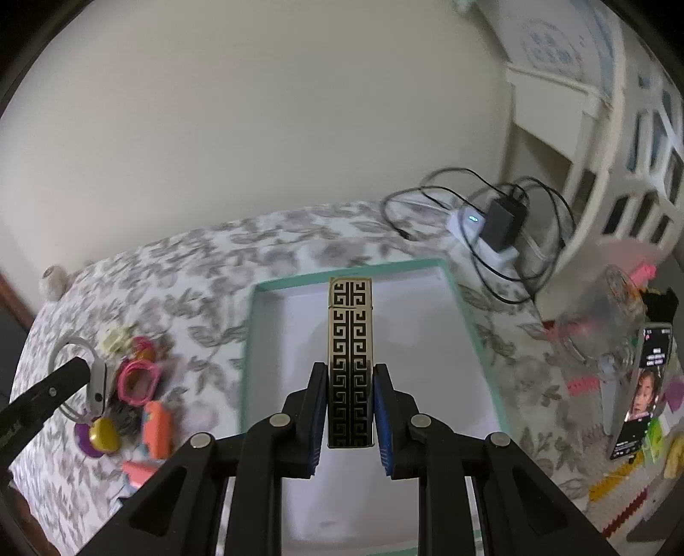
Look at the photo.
From which side should air be blown at the black adapter to move it toward the photo's middle, left or right? Answer: right
If this image were mirrored left-to-right, would the black adapter then be to the right or left of the gold-and-black patterned bar? Answer: left
Suppose the gold-and-black patterned bar and the black adapter were aligned directly in front of the lens, one behind the other. Which would hide the other, the black adapter or the gold-and-black patterned bar? Answer: the gold-and-black patterned bar
Would the camera flash's light be stronger by the time it reached the gold-and-black patterned bar than at the black adapter? Answer: yes
